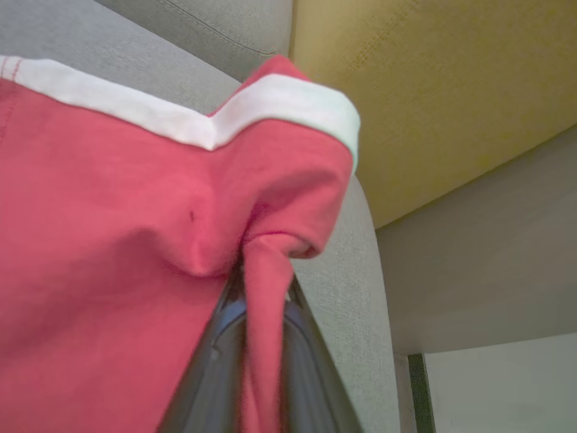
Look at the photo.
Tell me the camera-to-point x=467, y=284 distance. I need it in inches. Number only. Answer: 18.5
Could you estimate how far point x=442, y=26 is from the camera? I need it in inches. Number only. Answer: 12.5
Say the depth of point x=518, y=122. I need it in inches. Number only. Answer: 15.5
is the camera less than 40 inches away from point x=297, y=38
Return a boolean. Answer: true
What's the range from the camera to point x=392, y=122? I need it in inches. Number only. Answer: 15.7
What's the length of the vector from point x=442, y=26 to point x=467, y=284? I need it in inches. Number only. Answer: 13.8
